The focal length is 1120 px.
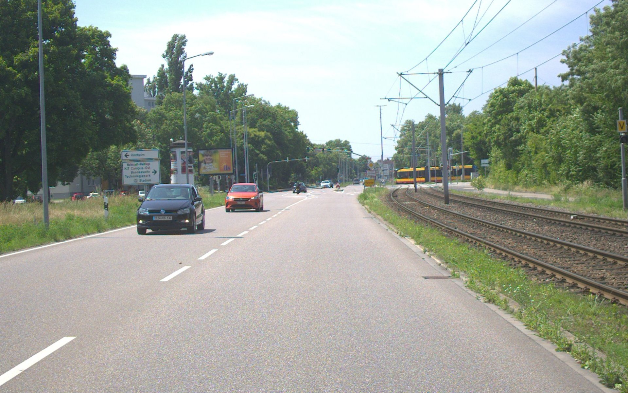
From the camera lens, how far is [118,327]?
11.7 metres

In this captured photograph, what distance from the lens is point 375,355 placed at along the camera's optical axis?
992 cm

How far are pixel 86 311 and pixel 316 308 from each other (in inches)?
107

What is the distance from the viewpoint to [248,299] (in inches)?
571

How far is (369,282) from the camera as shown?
1701 centimetres

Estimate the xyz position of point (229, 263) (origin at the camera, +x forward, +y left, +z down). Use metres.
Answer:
(20.71, 1.52, 1.29)

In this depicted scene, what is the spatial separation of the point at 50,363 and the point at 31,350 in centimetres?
87

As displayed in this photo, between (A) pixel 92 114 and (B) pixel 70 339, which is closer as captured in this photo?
(B) pixel 70 339

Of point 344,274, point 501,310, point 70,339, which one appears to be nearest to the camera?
point 70,339

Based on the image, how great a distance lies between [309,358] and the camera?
9.76 metres

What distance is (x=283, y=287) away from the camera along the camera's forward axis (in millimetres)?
16113

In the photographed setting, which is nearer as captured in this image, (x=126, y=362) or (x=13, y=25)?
(x=126, y=362)

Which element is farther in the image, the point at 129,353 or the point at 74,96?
the point at 74,96

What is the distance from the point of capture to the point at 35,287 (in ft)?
53.6

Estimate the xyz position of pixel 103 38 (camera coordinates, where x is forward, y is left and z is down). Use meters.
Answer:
(75.14, 14.00, -10.23)

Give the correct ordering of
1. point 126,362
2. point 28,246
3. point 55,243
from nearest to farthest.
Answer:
point 126,362 → point 28,246 → point 55,243

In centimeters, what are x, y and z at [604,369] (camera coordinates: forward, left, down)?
(814, -212, 128)

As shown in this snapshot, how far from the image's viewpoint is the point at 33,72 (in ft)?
224

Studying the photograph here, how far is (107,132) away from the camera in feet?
245

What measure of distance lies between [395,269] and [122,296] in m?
5.96

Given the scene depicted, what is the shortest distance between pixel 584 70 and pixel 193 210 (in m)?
40.6

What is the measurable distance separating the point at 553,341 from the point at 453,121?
169ft

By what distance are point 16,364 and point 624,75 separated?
4978 cm
